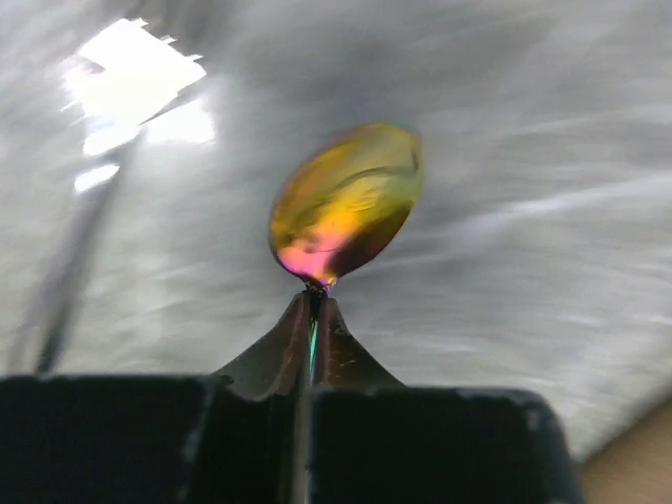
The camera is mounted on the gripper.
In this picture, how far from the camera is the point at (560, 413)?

Approximately 22.3 cm.

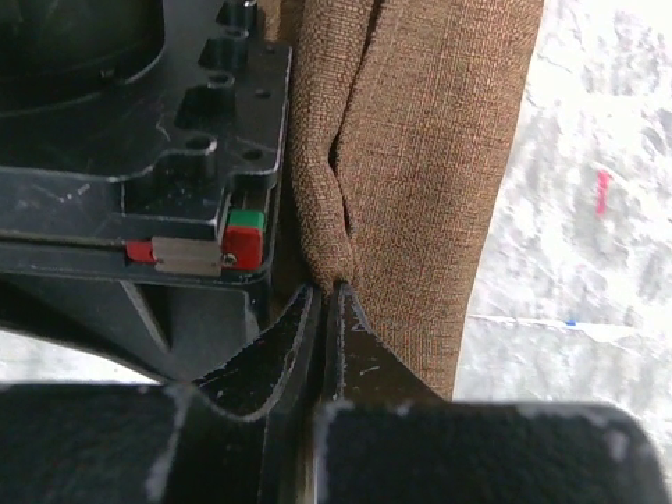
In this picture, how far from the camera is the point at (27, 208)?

Approximately 6.8 cm.

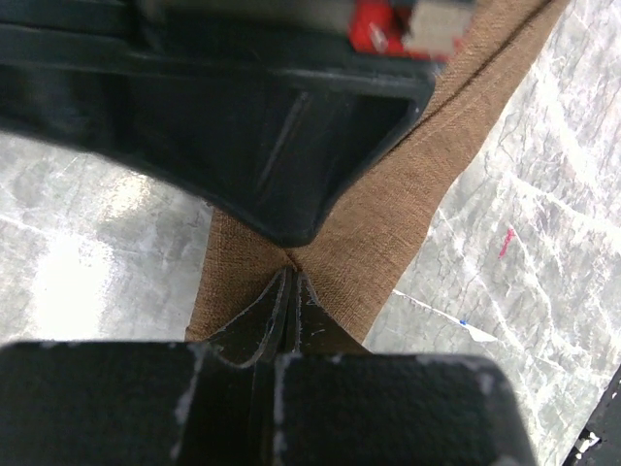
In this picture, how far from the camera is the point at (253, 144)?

Approximately 7.8 cm.

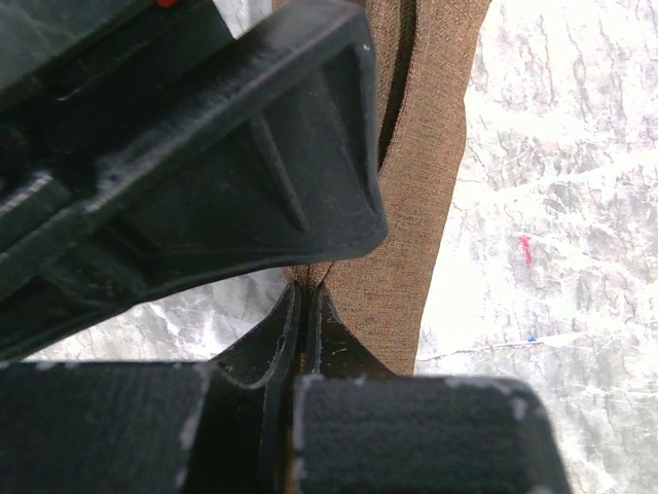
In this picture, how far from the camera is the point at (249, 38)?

Approximately 6.8 cm.

